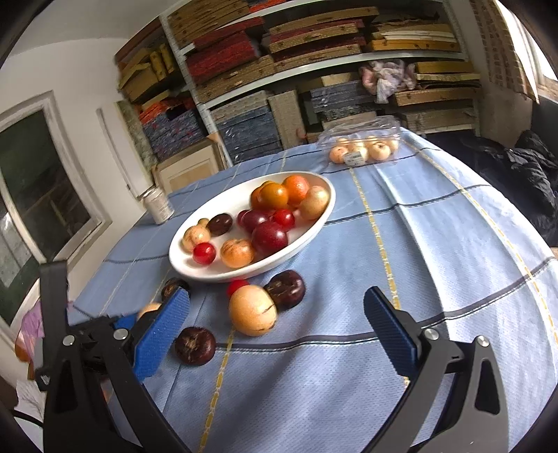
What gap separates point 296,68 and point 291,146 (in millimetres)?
525

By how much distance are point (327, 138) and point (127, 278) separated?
0.518 m

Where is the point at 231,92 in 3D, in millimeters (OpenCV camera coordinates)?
(-277, -870, 1141)

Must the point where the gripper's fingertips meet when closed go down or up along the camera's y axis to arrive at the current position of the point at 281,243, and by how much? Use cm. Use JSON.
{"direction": "up", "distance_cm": 2.2}

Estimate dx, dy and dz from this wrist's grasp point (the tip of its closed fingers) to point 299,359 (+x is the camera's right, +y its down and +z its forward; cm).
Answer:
(1.8, 6.7, 1.9)

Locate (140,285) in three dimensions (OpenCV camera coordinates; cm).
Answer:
(-24.2, 10.0, 31.9)

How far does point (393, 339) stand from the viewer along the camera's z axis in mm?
71

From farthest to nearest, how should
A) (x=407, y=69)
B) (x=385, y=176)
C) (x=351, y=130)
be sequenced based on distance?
(x=407, y=69) > (x=351, y=130) > (x=385, y=176)

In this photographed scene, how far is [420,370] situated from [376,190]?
0.296 metres

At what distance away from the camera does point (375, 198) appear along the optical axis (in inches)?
11.30

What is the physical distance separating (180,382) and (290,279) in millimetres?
155

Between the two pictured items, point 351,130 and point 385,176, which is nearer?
point 385,176

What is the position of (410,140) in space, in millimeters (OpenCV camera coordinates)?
(315, -207, 396)

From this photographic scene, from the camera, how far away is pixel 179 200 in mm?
626

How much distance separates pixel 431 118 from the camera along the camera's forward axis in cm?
90.8

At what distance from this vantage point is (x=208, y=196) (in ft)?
1.795

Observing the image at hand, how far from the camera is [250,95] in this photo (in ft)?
3.854

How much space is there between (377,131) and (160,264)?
1.619 feet

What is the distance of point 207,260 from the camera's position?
0.891 ft

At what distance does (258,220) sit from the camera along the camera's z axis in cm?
26.8

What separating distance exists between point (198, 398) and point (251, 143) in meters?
1.430

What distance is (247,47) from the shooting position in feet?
2.879

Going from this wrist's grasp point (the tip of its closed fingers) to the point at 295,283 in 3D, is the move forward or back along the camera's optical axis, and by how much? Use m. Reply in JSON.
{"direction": "forward", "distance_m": 0.065}

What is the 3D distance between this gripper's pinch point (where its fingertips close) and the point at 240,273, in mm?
83

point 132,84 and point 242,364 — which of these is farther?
point 132,84

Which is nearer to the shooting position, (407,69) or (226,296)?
(226,296)

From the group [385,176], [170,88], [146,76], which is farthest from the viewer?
[170,88]
